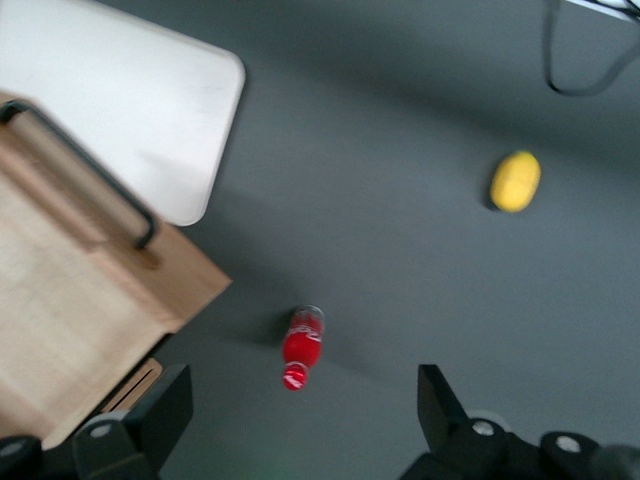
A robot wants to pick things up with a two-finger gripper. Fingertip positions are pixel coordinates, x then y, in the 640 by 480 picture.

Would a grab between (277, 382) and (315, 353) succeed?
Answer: Yes

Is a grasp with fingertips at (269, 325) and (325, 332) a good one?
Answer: No

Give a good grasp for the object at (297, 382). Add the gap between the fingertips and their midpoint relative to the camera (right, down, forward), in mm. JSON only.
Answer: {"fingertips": [[276, 364], [315, 371]], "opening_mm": 50, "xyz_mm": [-36, 160, 482]}

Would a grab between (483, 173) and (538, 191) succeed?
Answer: Yes

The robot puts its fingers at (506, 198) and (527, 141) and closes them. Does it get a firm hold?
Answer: No

